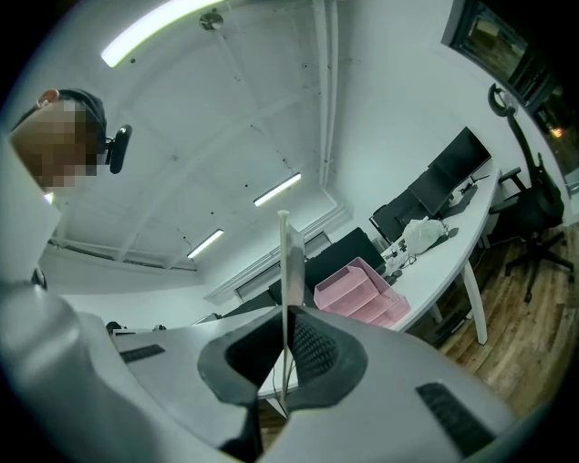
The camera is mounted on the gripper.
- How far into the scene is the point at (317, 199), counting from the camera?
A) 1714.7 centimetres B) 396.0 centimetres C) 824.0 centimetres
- B) 396.0 centimetres
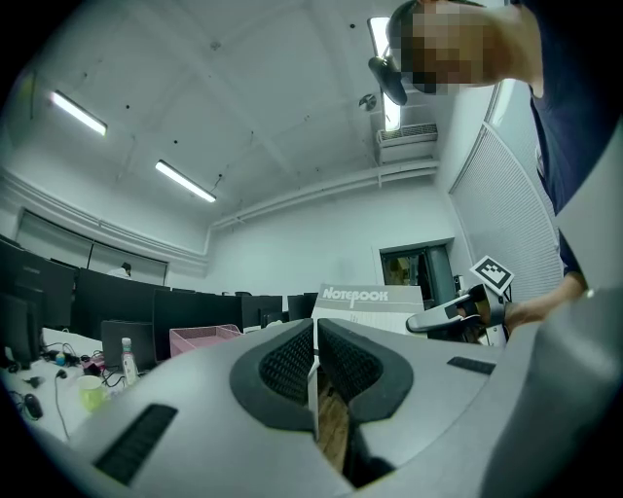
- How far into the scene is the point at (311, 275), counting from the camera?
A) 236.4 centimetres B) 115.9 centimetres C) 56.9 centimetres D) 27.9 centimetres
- A) 236.4 centimetres
